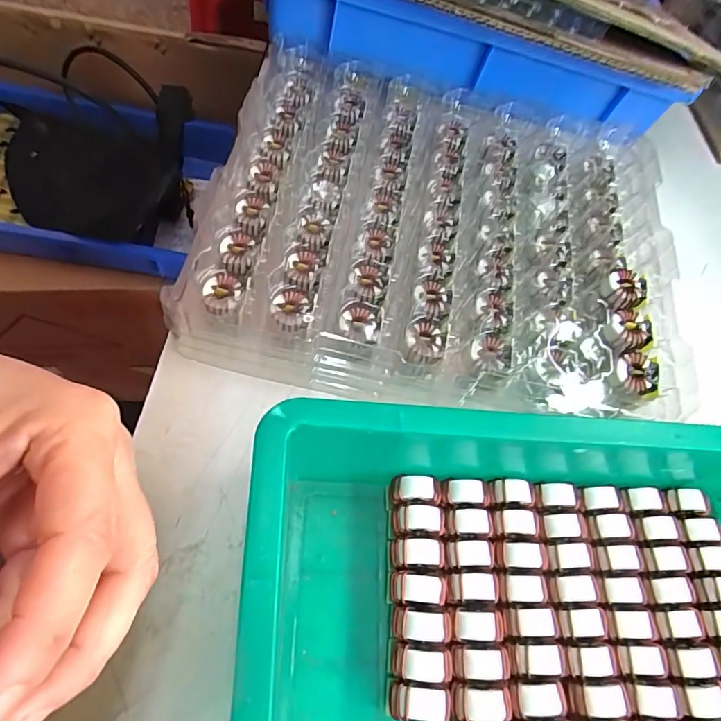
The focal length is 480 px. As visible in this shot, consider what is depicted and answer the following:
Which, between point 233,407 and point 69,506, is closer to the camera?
point 69,506

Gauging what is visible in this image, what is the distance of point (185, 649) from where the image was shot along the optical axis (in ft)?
0.737

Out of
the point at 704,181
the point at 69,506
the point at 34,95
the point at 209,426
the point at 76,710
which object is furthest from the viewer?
the point at 34,95

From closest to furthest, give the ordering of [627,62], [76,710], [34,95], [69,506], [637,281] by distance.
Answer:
[69,506] → [76,710] → [637,281] → [627,62] → [34,95]

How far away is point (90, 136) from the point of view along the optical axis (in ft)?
2.070

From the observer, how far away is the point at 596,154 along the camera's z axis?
388 millimetres

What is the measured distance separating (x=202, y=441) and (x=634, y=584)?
29.6cm

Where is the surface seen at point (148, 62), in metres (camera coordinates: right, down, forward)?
(-0.278, -0.391, 0.628)

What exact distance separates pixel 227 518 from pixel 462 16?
388 mm

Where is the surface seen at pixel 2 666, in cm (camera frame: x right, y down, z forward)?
(-7.3, 6.2, 9.7)

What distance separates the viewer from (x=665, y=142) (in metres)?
0.515

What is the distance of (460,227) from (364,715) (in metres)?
0.285

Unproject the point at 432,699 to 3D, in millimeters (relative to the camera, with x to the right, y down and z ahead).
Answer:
(31, 145, 205)

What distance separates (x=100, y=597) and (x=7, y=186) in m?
0.711

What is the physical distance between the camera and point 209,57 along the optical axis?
2.027 feet

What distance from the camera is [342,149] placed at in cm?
34.8

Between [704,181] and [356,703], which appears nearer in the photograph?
[356,703]

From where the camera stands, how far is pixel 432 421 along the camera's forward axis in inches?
8.17

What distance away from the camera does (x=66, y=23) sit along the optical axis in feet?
1.896

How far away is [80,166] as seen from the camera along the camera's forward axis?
642 millimetres

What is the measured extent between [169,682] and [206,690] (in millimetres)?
17

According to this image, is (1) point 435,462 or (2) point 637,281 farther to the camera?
(2) point 637,281

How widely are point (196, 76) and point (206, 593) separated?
2.154 feet
